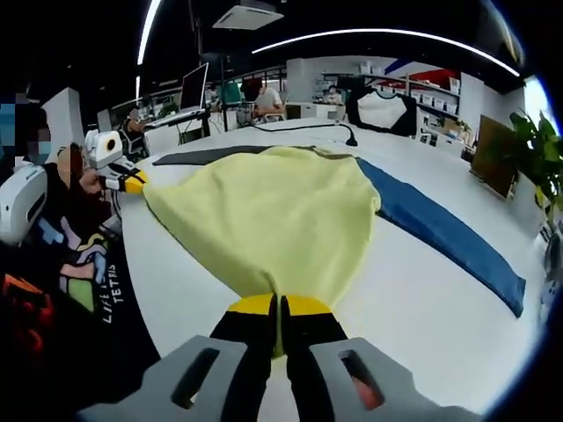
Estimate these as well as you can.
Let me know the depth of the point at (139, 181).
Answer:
Roughly 275 millimetres
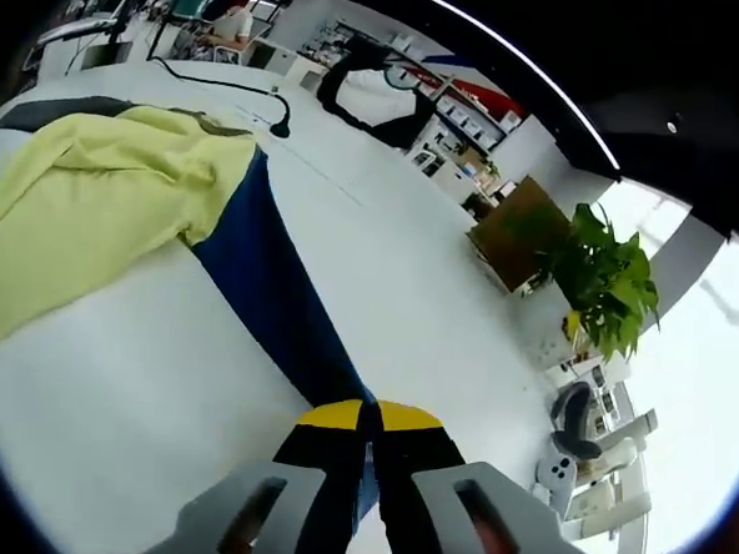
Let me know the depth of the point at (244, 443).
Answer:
Roughly 116 millimetres
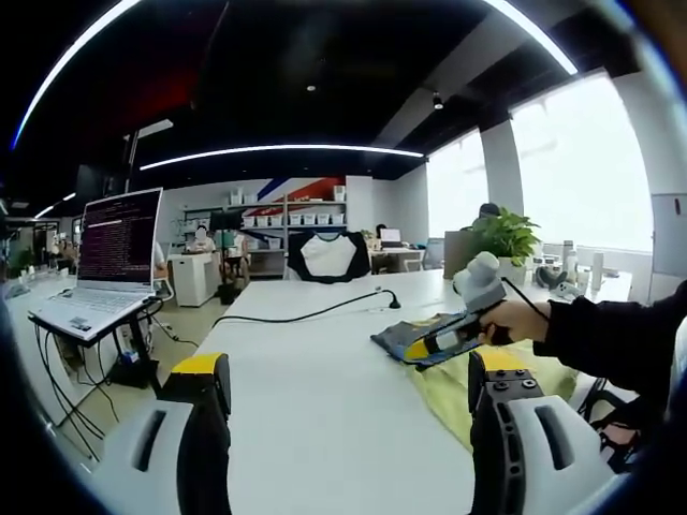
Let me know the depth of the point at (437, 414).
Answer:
Roughly 221 millimetres
